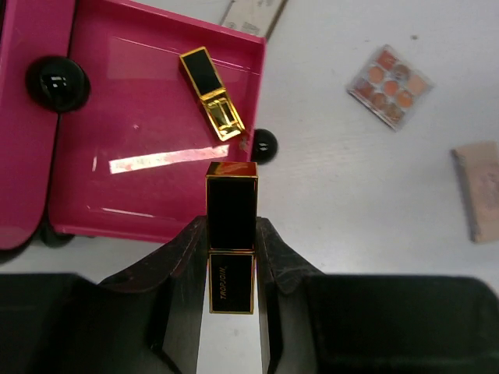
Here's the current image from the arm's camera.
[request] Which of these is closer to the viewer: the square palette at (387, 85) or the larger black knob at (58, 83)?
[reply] The larger black knob.
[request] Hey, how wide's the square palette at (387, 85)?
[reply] 7.0 cm.
